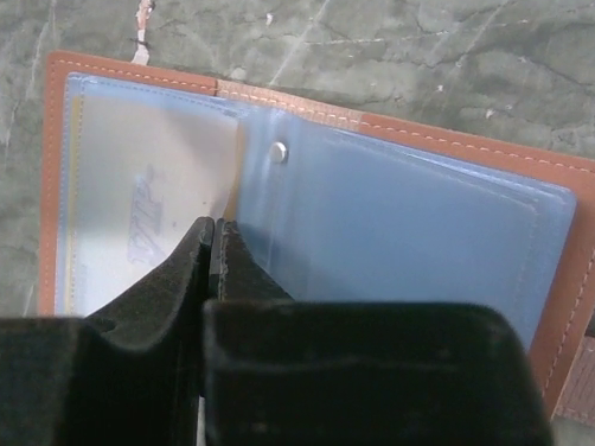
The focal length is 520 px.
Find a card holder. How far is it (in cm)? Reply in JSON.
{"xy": [352, 206], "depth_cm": 13.5}
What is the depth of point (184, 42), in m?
0.150
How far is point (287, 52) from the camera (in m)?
0.138
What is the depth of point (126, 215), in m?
0.166
